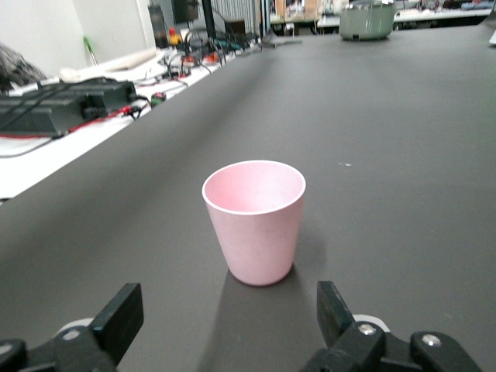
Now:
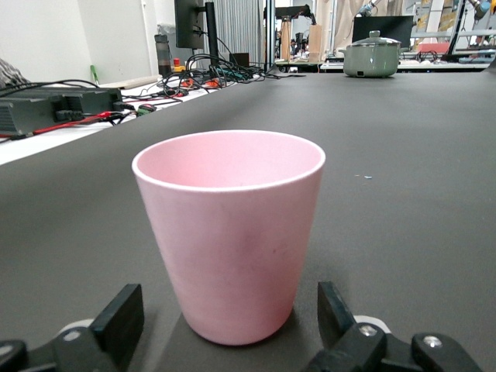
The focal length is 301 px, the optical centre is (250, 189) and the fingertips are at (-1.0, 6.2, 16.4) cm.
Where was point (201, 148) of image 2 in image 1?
[233, 177]
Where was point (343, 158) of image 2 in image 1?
[331, 146]
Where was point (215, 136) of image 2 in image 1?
[239, 167]
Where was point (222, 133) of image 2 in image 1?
[243, 164]
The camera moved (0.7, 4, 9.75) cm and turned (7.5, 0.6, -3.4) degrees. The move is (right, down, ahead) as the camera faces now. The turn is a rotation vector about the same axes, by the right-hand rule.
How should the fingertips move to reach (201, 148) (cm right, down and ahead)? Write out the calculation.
Same point in image 1: (233, 177)
Lens distortion: small
Without the rotation = (233, 177) rotated by (-7.5, -0.6, 3.4) degrees = (229, 215)
Parallax in y = 215 - 148 = 67 px
Pixels from centre = 215 - 189 = 26 px
Depth = (focal length * move down - pixels from centre * move ahead) / parallax = (301 * 4 - 26 * 9.75) / 67 = (1204 - 253.5) / 67 = 950.5 / 67 = 14.2 cm
Right of the camera = (x - centre x) * depth / focal length = (201 - 250) * 14.2 / 301 = -2.3 cm
Down from the camera = (y - centre y) * depth / focal length = (148 - 189) * 14.2 / 301 = -1.9 cm
From the fingertips = (right, down, depth) - fingertips = (-2.3, -1.9, 14.2) - (-1.0, 6.2, 16.4) = (-1.3, -8.1, -2.2) cm
Would the fingertips close on that exact spot? no
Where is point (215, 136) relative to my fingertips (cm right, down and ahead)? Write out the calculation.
Same point in image 1: (239, 167)
Lens distortion: small
Without the rotation = (239, 167) rotated by (-7.5, -0.6, 3.4) degrees = (236, 206)
Parallax in y = 206 - 136 = 70 px
Pixels from centre = 206 - 189 = 17 px
Depth = (focal length * move down - pixels from centre * move ahead) / parallax = (301 * 4 - 17 * 9.75) / 70 = (1204 - 165.75) / 70 = 1038.25 / 70 = 14.8 cm
Right of the camera = (x - centre x) * depth / focal length = (215 - 250) * 14.8 / 301 = -1.7 cm
Down from the camera = (y - centre y) * depth / focal length = (136 - 189) * 14.8 / 301 = -2.6 cm
From the fingertips = (right, down, depth) - fingertips = (-1.7, -2.6, 14.8) - (-1.0, 6.2, 16.4) = (-0.7, -8.8, -1.6) cm
Would the fingertips close on that exact spot? no
